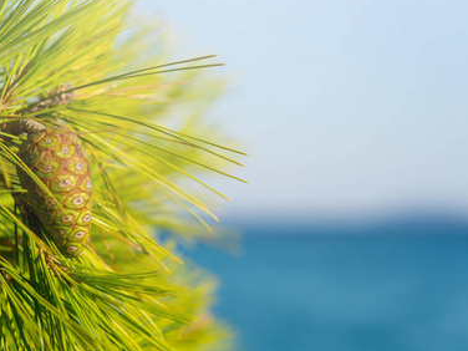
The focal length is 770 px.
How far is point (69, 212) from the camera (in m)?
0.452
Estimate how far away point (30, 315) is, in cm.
45.8
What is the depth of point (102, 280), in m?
0.455
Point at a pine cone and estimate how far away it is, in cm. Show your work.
Position in the image: (64, 186)
Edges: (45, 130), (75, 255)
Apparent span = √((75 − 45)² + (255 − 130)²) = 129 px
Actual span ≈ 7.6 cm
Depth = focal length × actual span / apparent span = 770 × 7.6 / 129 = 45.4 cm
